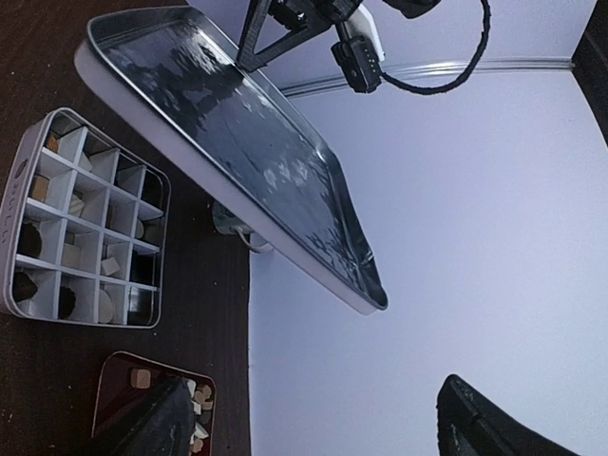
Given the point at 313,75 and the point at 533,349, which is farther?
the point at 313,75

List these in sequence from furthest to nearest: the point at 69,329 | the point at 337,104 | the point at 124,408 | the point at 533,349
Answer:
1. the point at 337,104
2. the point at 533,349
3. the point at 124,408
4. the point at 69,329

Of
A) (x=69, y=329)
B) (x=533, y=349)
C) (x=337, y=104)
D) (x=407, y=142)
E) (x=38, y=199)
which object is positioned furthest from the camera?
(x=337, y=104)

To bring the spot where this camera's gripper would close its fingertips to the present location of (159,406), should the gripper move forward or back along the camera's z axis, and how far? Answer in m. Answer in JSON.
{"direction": "back", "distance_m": 0.019}

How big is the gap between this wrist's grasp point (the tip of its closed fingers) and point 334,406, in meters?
0.591

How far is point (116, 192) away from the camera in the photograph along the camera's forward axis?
0.289m

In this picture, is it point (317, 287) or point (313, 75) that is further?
point (313, 75)

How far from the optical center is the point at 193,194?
51.4 centimetres

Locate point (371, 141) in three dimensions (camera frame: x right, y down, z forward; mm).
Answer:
(154, -205, 756)

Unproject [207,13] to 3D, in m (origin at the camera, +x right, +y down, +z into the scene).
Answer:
(-0.224, -0.469, 0.585)

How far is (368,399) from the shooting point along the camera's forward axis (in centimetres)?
57.9

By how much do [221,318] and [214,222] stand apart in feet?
0.574

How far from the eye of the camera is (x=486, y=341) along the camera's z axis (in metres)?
0.556

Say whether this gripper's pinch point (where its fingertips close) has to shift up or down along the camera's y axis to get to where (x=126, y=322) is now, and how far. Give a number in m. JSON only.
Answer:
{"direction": "down", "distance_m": 0.050}

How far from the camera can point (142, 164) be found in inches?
12.93

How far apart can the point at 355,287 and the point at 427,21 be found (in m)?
0.735

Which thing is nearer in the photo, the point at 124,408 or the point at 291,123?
the point at 291,123

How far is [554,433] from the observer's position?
1.449ft

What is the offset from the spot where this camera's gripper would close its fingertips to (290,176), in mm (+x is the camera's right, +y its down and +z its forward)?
(-13, -84, 101)

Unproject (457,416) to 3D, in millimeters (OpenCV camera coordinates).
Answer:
(44, 56, 76)

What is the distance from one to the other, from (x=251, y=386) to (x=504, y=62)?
1.048m

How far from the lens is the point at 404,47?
2.327 ft

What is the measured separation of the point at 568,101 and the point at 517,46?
21.6cm

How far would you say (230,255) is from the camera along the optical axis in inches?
24.23

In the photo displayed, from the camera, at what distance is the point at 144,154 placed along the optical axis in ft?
1.314

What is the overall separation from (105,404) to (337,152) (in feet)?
2.248

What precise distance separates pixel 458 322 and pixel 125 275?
590mm
